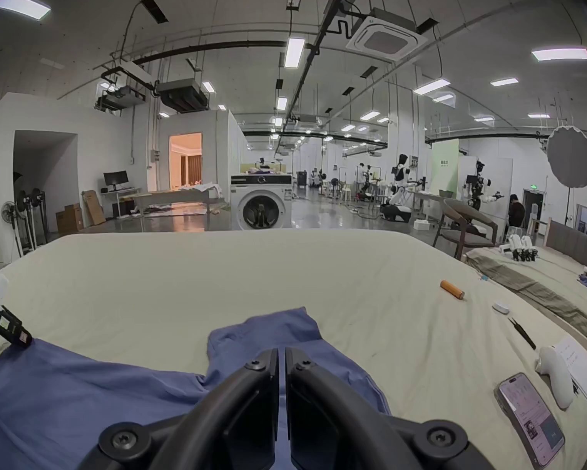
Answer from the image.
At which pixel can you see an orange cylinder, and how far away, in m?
x=451, y=288, 0.45 m
